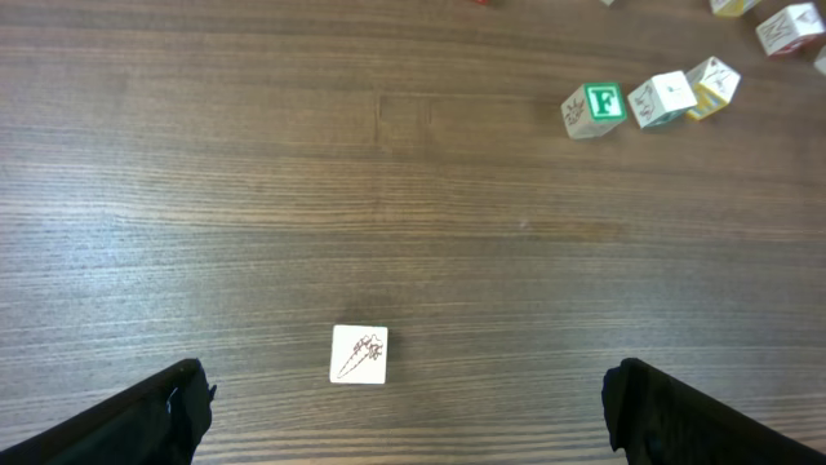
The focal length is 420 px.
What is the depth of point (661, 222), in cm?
31.9
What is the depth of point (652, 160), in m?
0.330
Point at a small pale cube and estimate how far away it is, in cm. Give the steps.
Position in the image: (713, 78)
Endpoints: (695, 67), (722, 108)
Span in the image = √((722 − 695)² + (108 − 67)²) = 49 px
Physical span ≈ 3.9 cm
Depth = focal length × physical span / span in the image = 420 × 3.9 / 49 = 33.4 cm
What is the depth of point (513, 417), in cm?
26.4
